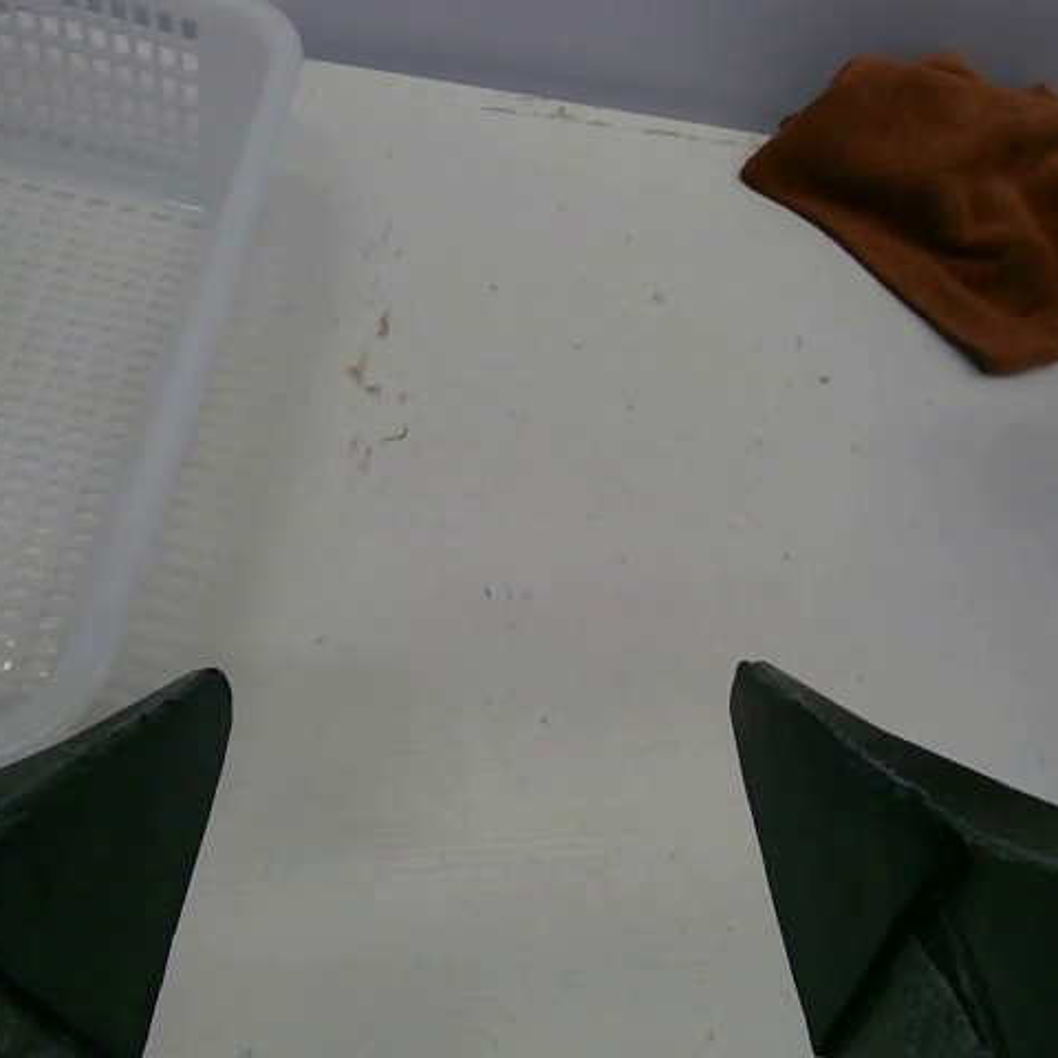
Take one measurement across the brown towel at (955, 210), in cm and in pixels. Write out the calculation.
Real size ≈ 16.4 cm
Edges: (893, 290), (1050, 91)
Apparent size = √((1050 - 893)² + (290 - 91)²) = 253 px
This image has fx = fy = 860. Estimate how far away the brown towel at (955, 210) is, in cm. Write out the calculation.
Depth = focal length × real size / apparent size = 860 × 16.4 / 253 = 55.7 cm
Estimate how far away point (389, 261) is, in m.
0.464
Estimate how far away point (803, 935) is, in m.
0.114
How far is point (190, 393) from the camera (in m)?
0.290
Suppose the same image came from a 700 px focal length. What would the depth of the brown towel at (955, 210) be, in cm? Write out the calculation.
Depth = focal length × real size / apparent size = 700 × 16.4 / 253 = 45.4 cm
